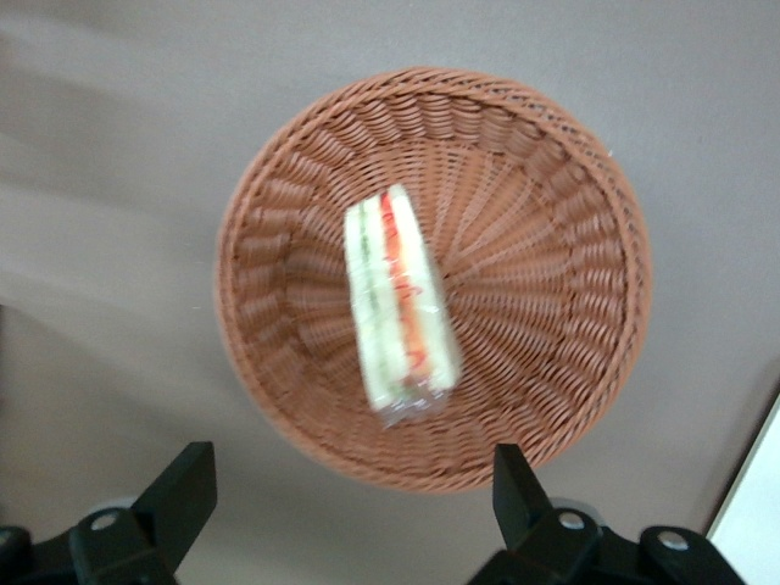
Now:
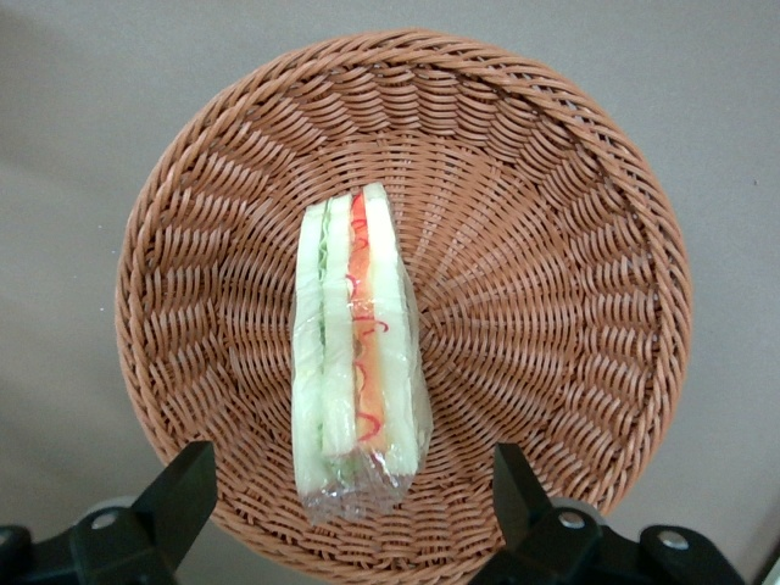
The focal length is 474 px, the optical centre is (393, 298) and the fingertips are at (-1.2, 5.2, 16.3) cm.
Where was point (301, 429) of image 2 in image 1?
[369, 367]
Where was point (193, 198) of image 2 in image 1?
[262, 214]
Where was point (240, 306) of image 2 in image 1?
[302, 291]
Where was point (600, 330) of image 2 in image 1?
[585, 274]
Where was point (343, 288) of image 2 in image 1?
[383, 267]
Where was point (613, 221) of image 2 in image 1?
[582, 189]
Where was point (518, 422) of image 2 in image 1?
[530, 354]
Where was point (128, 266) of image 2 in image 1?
[223, 271]
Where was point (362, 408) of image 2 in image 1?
[410, 348]
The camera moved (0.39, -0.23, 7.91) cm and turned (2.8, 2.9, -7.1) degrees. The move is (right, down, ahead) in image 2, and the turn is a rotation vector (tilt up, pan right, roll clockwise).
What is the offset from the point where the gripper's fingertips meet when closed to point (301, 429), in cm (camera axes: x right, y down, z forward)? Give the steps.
Match in image 1: (369, 367)
Lens distortion: small
Corrected for the turn = (369, 367) rotated by (-2.8, -2.9, 7.1) degrees = (335, 386)
Disparity in y = 386 - 429 = -43 px
Pixels from centre = 386 - 298 = 88 px
Depth = (focal length * move down - pixels from centre * move ahead) / disparity = (474 * (-0.23) - 88 * 7.91) / (-43) = (-109.02 - 696.08) / (-43) = -805.1 / (-43) = 18.7 cm
Right of the camera = (x - centre x) * depth / focal length = (301 - 393) * 18.7 / 474 = -3.6 cm
Down from the camera = (y - centre y) * depth / focal length = (429 - 298) * 18.7 / 474 = 5.2 cm
From the fingertips = (right, down, depth) - fingertips = (-3.6, 5.2, 18.7) - (-1.2, 5.2, 16.3) = (-2.4, 0.0, 2.4) cm
Would the fingertips close on that exact spot? no
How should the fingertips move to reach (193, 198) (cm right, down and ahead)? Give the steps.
Match in image 1: (262, 214)
Lens distortion: small
Corrected for the turn = (262, 214) rotated by (-2.8, -2.9, 7.1) degrees = (247, 220)
Disparity in x = 247 - 193 = 54 px
Pixels from centre = 247 - 393 = -146 px
Depth = (focal length * move right - pixels from centre * move ahead) / disparity = (474 * 0.39 - (-146) * 7.91) / 54 = (184.86 - (-1154.86)) / 54 = 1339.72 / 54 = 24.8 cm
Right of the camera = (x - centre x) * depth / focal length = (193 - 393) * 24.8 / 474 = -10.5 cm
Down from the camera = (y - centre y) * depth / focal length = (198 - 298) * 24.8 / 474 = -5.2 cm
From the fingertips = (right, down, depth) - fingertips = (-10.5, -5.2, 24.8) - (-1.2, 5.2, 16.3) = (-9.3, -10.4, 8.5) cm
Would the fingertips close on that exact spot? no
